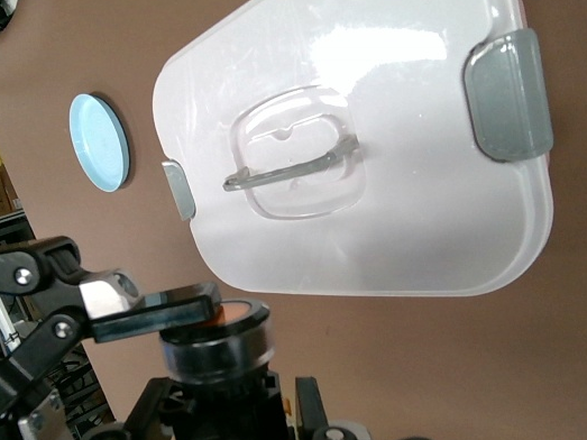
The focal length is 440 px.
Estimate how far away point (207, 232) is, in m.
0.445
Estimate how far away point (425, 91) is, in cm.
25.3
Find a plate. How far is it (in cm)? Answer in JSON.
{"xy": [94, 126], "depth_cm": 79.7}
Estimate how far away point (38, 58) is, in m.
0.887
